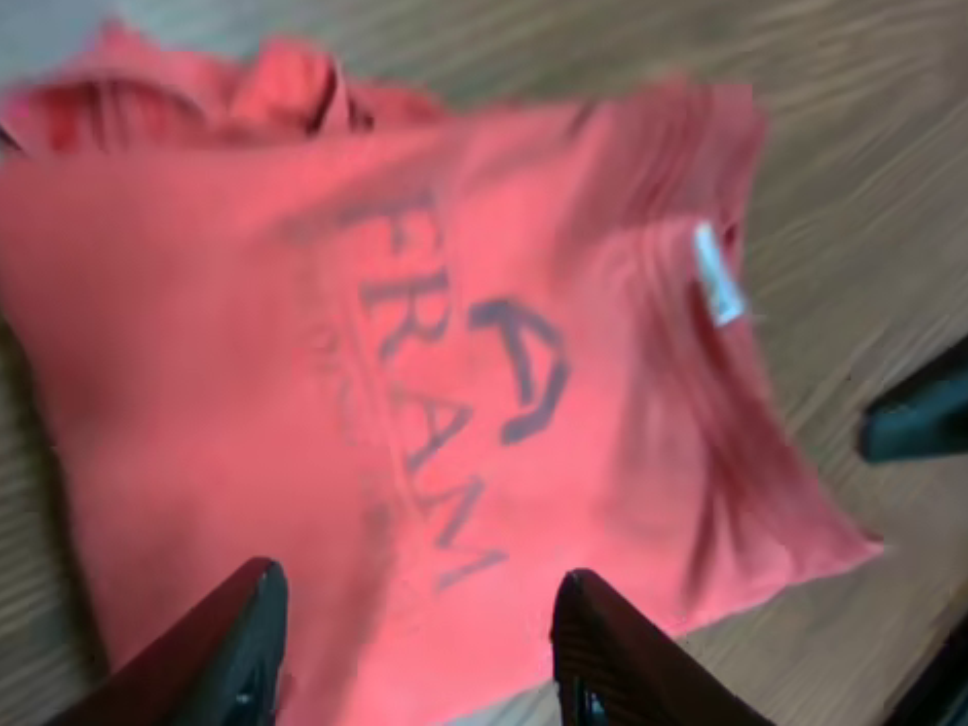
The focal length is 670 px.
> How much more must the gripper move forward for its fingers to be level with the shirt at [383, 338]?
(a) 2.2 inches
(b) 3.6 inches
b
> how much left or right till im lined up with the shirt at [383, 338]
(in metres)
Left: 0.011 metres
